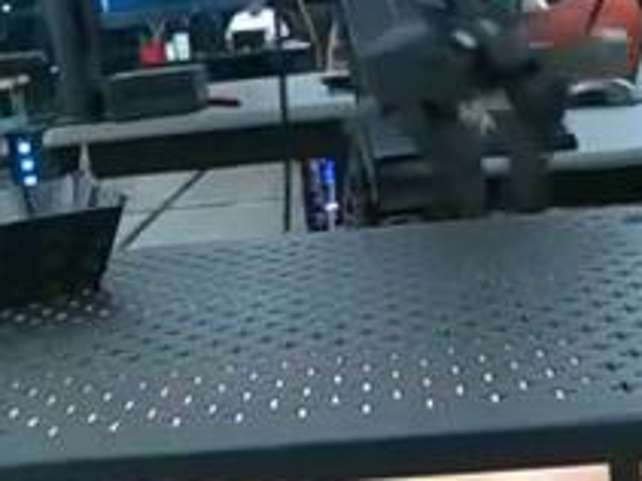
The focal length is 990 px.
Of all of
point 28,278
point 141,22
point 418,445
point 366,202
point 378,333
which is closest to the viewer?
point 418,445

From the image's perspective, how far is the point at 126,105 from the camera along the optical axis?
132.9 cm

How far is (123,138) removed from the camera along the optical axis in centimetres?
130.1

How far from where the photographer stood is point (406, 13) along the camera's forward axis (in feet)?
1.845

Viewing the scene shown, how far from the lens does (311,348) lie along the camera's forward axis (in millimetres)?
299

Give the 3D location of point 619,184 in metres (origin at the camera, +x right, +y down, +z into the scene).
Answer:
(0.387, -0.071, 1.285)

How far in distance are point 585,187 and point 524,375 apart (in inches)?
42.30

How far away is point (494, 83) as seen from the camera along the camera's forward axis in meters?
0.569

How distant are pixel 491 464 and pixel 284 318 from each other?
121 millimetres

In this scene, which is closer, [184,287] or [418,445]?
[418,445]

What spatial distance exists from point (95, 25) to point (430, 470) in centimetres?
109.3

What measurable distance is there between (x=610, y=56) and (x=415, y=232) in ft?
0.636

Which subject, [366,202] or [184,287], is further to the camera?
[366,202]

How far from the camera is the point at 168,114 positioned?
1337 mm

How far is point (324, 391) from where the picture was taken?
26.3 cm

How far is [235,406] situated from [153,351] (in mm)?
60

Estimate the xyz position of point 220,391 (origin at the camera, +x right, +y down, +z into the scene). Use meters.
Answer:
(-0.028, 0.042, 0.272)

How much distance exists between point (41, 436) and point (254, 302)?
11.8 cm

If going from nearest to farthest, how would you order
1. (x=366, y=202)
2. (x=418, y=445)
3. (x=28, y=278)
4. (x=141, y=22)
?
(x=418, y=445)
(x=28, y=278)
(x=366, y=202)
(x=141, y=22)

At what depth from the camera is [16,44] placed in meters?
4.755

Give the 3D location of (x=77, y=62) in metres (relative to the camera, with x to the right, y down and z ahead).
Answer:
(-0.301, -0.217, 1.257)

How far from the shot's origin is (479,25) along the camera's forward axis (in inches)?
21.85

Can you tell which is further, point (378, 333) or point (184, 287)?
point (184, 287)
